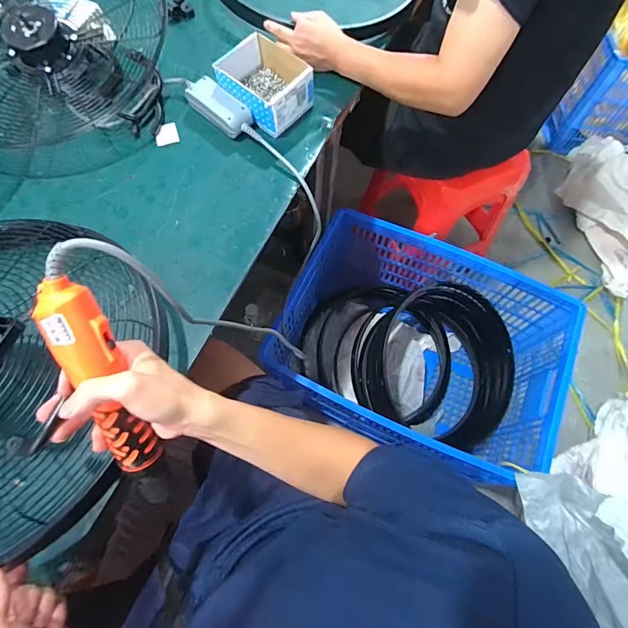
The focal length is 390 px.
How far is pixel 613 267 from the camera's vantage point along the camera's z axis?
4.558 ft

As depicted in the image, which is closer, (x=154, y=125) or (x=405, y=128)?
(x=154, y=125)

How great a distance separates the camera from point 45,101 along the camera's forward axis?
65.0cm

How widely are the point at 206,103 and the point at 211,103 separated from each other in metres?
0.01

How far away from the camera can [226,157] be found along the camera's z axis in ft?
2.13

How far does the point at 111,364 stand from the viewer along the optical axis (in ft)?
1.06

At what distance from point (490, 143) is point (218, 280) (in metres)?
0.63

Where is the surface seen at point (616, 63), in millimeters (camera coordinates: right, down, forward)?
(1028, -852, 1323)

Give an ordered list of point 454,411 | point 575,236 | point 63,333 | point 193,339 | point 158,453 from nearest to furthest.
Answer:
point 63,333 < point 158,453 < point 193,339 < point 454,411 < point 575,236

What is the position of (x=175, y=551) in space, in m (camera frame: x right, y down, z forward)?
(-0.197, 0.338, 0.552)

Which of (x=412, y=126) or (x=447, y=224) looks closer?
(x=412, y=126)

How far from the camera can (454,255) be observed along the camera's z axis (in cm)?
102.2

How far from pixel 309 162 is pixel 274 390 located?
0.39 meters

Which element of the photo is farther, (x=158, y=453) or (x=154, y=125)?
(x=154, y=125)

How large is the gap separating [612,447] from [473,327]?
44.4cm

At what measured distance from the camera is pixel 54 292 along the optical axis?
0.29m

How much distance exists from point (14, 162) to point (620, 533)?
3.597 ft

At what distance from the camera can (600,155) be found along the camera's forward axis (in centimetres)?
139.1

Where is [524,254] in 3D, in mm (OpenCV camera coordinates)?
(824, -235, 1522)

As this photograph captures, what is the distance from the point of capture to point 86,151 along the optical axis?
658mm

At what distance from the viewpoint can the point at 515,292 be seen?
101.1cm

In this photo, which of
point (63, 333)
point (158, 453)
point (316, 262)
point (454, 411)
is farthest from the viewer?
point (454, 411)

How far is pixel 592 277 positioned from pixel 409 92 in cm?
113.0
